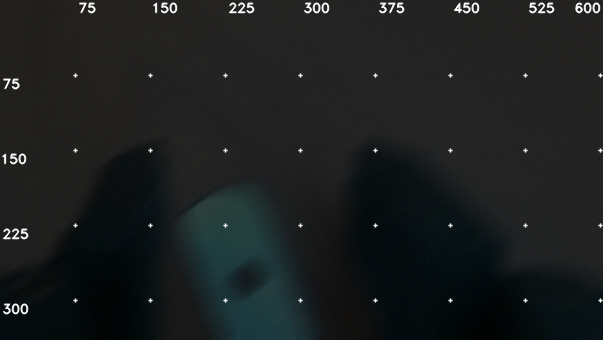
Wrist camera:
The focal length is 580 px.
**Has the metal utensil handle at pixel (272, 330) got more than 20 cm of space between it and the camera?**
no

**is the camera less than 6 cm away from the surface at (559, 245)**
no

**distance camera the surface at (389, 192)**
8.6 cm

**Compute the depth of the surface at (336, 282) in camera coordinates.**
12.1 cm

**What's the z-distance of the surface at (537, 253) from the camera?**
12.6 cm

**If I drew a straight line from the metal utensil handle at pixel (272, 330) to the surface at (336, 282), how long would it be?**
1.6 cm

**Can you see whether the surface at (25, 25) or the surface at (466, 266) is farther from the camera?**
the surface at (25, 25)

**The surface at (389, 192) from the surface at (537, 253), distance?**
5.4 cm

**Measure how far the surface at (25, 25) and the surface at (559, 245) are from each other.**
12.9 cm

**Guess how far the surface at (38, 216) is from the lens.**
12.1 cm

